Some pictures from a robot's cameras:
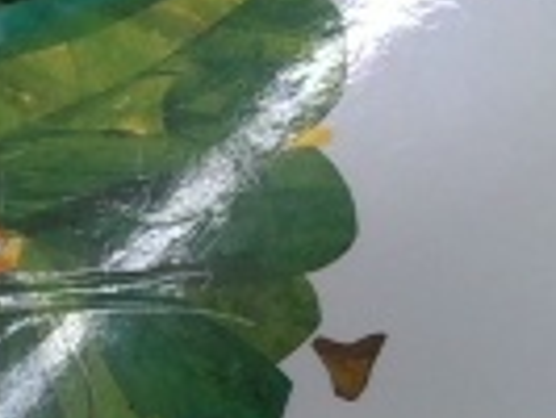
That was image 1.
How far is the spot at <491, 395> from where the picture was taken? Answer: 3.0 inches
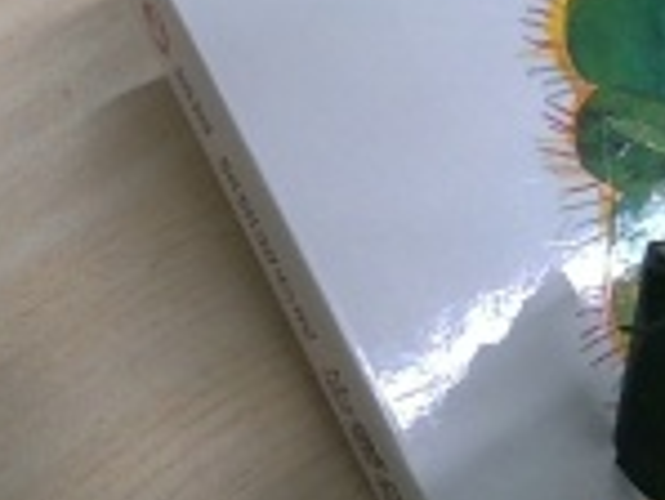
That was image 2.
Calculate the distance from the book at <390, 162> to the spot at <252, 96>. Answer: 0.7 inches
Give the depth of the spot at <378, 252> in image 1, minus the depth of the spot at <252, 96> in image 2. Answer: -0.9 inches
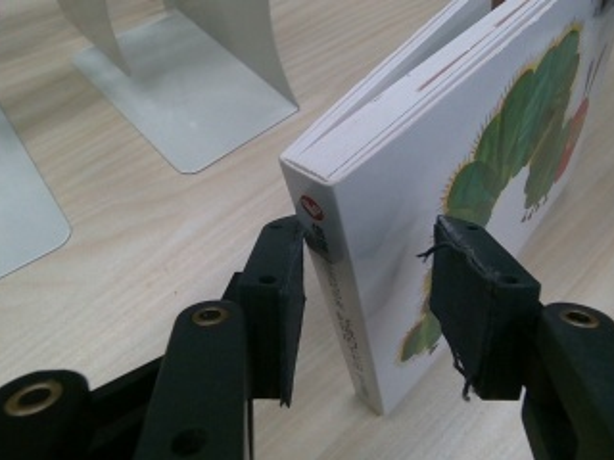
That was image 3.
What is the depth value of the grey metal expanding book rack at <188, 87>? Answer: 10.8 inches
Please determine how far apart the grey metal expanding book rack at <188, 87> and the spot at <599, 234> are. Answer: 10.4 inches
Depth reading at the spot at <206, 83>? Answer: 10.9 inches
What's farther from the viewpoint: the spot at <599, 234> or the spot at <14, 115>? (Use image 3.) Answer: the spot at <14, 115>
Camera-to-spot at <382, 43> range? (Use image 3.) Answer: 12.0 inches
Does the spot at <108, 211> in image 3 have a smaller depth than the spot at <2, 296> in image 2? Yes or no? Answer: no
